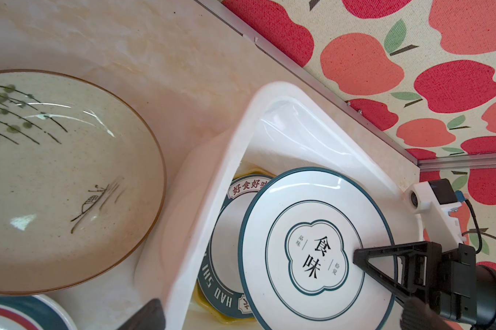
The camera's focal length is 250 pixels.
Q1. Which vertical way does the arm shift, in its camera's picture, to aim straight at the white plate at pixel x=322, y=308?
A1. down

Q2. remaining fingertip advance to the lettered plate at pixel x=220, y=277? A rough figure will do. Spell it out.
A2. one hundred fifty-six millimetres

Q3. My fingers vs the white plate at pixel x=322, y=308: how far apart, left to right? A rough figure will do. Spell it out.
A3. right: thirty-seven millimetres

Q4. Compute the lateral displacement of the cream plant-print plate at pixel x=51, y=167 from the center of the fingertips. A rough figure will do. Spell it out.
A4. left: two hundred eighteen millimetres

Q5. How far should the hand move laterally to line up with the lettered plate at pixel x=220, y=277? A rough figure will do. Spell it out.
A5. left: eighty-one millimetres

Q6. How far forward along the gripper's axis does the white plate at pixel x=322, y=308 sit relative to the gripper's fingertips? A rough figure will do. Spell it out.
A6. ninety-four millimetres

